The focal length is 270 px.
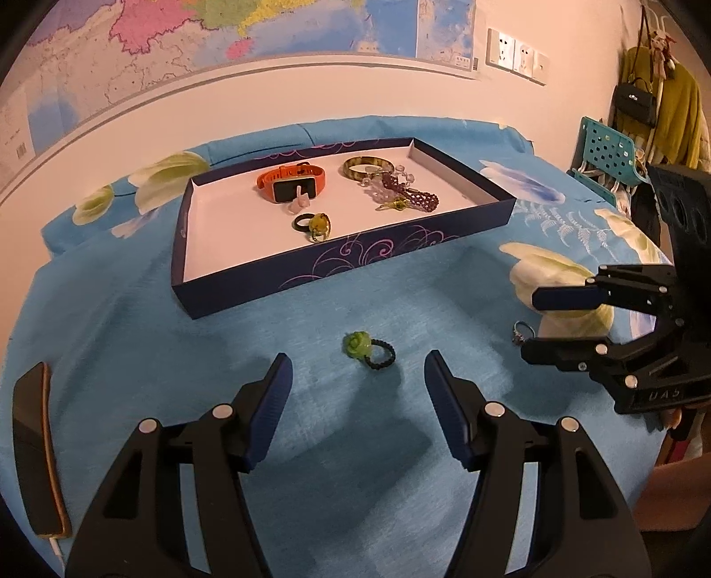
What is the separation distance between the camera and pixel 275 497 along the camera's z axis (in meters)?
0.092

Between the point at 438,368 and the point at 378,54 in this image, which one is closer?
the point at 438,368

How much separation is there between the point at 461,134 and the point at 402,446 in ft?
1.719

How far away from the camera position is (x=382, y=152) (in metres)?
0.335

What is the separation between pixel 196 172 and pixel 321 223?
0.780ft

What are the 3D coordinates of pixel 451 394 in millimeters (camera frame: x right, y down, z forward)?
(32, 36, 84)

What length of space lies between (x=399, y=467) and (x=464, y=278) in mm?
138

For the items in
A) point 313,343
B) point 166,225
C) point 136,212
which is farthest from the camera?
point 136,212

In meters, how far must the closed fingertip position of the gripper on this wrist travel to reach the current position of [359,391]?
0.019

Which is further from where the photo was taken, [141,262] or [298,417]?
[141,262]

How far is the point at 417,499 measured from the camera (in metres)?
0.094

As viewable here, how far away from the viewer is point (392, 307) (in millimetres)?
171

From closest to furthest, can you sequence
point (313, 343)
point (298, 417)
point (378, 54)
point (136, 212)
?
1. point (298, 417)
2. point (313, 343)
3. point (136, 212)
4. point (378, 54)

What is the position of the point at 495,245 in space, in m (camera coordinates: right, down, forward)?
(0.124, -0.037, 0.223)

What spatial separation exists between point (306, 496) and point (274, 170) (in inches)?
11.69

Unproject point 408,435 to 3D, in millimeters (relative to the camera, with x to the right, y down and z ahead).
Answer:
(25, 72, 117)

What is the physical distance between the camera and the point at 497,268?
0.202 metres

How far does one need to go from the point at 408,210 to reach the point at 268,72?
0.279m

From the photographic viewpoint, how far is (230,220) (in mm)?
235

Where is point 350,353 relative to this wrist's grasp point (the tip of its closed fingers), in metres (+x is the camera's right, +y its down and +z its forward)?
(-0.003, 0.001, 0.014)

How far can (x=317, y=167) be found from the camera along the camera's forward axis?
27.9 cm

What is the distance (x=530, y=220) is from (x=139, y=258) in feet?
1.354

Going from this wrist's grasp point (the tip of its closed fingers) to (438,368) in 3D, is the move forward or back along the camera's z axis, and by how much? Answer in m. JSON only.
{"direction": "back", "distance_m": 0.031}

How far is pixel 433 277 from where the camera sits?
19.2 cm

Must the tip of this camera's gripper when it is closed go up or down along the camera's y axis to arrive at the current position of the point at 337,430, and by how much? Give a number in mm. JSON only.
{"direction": "down", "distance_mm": 34}

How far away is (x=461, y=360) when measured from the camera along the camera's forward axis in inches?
5.74

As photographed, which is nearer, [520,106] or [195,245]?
[195,245]
